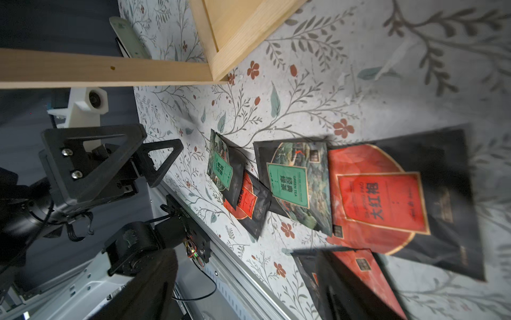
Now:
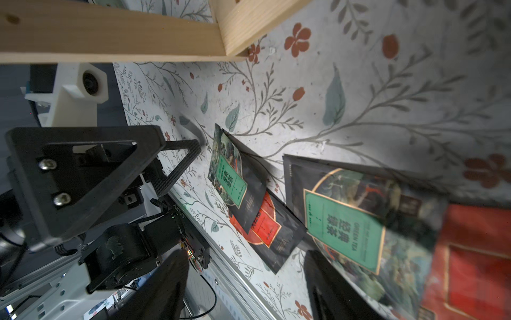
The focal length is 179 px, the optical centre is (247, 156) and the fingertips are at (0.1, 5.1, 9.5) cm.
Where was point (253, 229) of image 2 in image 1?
[239, 206]
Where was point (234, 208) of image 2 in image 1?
[225, 191]
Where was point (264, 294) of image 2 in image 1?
[252, 268]
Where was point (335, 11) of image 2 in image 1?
[268, 54]
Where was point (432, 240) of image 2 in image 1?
[327, 173]
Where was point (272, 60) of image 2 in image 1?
[242, 82]
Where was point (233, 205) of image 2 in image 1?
[225, 189]
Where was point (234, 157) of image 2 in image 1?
[223, 150]
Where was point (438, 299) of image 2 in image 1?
[341, 216]
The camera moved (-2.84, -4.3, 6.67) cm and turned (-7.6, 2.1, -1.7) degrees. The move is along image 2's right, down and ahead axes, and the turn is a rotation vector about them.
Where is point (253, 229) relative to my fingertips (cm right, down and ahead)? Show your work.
In image 1: (239, 206)
Lens distortion: small
Without the rotation = (239, 206) rotated by (7.6, -2.1, 1.7) degrees = (232, 181)
Shift in y = 181 - 229 = -48 px
Pixels from centre = 181 - 156 = 25 px
Depth = (focal length × move down - pixels from centre × move ahead) / shift = (179 × (-4.3) - 25 × 6.67) / (-48) = (-769.7 - 166.75) / (-48) = -936.45 / (-48) = 19.5 cm
Right of the camera ≈ 0.6 cm
Down from the camera ≈ 7.4 cm
From the fingertips = (right, down, depth) - fingertips = (0.6, 7.4, 19.5) - (0.1, 5.1, 9.5) = (0.5, 2.3, 10.0) cm
Would the fingertips close on that exact spot? no
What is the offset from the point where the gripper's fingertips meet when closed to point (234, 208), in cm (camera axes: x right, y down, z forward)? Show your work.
In image 1: (225, 191)
Lens distortion: small
Without the rotation = (225, 191) rotated by (7.6, -2.1, 1.7) degrees = (218, 166)
Shift in y = 166 - 208 = -42 px
Pixels from centre = 166 - 156 = 10 px
Depth = (focal length × move down - pixels from centre × move ahead) / shift = (179 × (-4.3) - 10 × 6.67) / (-42) = (-769.7 - 66.7) / (-42) = -836.4 / (-42) = 19.9 cm
Right of the camera ≈ -1.5 cm
Down from the camera ≈ 5.4 cm
From the fingertips = (right, down, depth) - fingertips = (-1.5, 5.4, 19.9) - (0.1, 5.1, 9.5) = (-1.6, 0.3, 10.4) cm
Would the fingertips close on that exact spot? no
